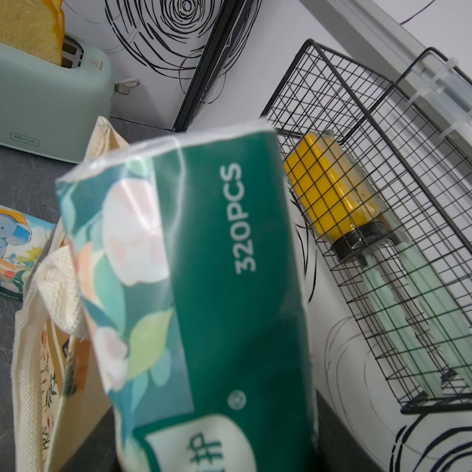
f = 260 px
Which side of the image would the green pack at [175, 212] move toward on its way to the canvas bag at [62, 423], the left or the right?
Left.
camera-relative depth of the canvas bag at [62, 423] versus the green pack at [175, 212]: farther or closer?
Farther.
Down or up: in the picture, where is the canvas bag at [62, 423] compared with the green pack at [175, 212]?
Down.
